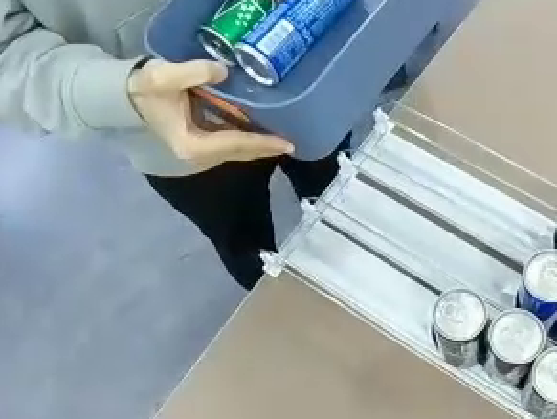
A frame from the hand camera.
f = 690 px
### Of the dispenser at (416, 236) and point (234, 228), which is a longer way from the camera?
Point (234, 228) is the farther one.

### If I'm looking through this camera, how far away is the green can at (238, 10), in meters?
Estimated at 0.627 m.

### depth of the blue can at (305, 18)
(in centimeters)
60.9 cm or so.

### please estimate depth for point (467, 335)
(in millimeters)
Roughly 599 mm.

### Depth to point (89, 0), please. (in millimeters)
Close to 638 mm.

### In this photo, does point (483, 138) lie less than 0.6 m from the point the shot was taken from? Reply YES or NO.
NO.

